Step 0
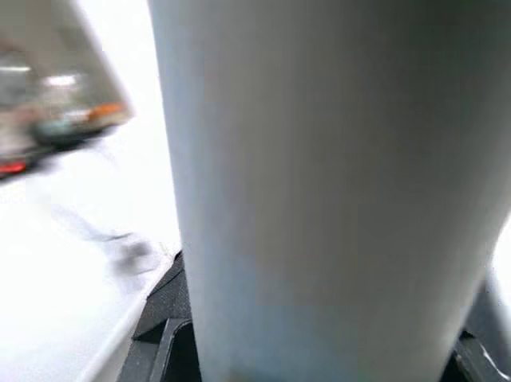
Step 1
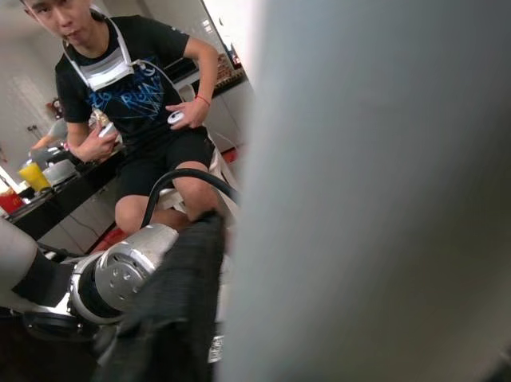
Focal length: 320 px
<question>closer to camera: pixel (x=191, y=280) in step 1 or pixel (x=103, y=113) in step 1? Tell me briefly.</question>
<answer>The closer one is pixel (x=191, y=280) in step 1.</answer>
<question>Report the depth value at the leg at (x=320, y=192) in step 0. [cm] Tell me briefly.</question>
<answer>4.4 cm.</answer>
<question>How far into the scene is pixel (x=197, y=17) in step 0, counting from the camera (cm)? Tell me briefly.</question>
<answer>Around 4.1 cm.</answer>
